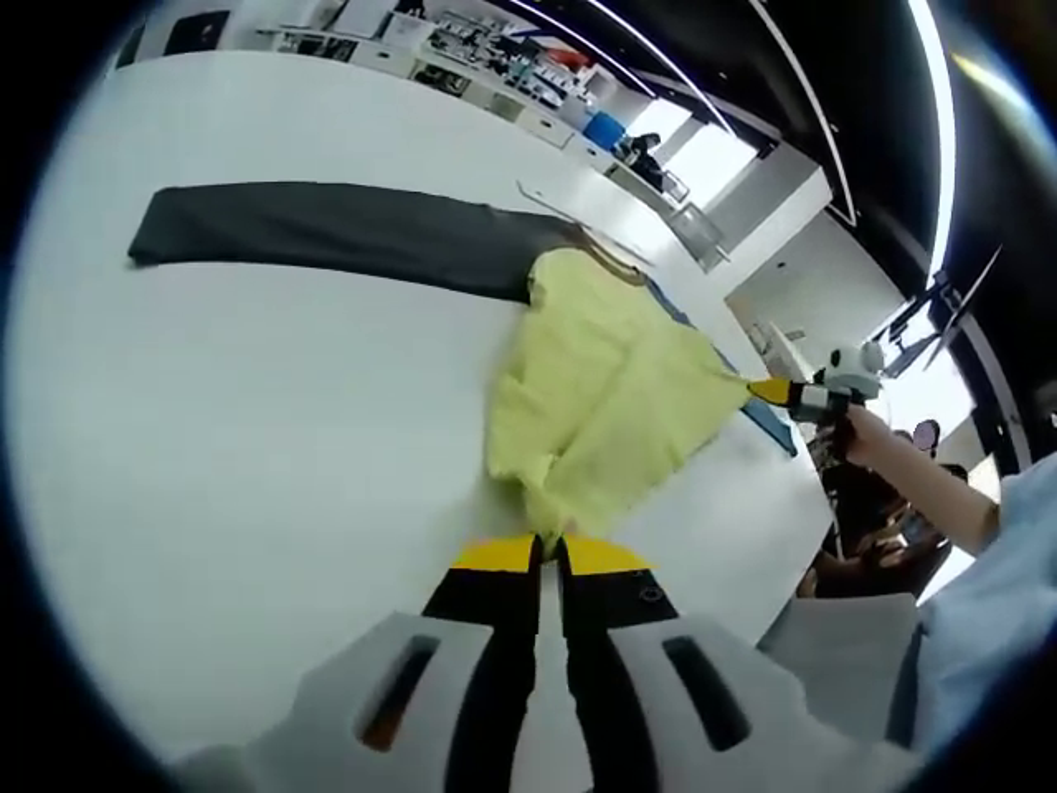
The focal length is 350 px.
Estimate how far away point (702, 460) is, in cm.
29.5
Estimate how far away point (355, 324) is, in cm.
16.2
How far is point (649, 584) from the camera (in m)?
0.073
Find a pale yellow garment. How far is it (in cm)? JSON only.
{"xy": [611, 392], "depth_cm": 24.2}
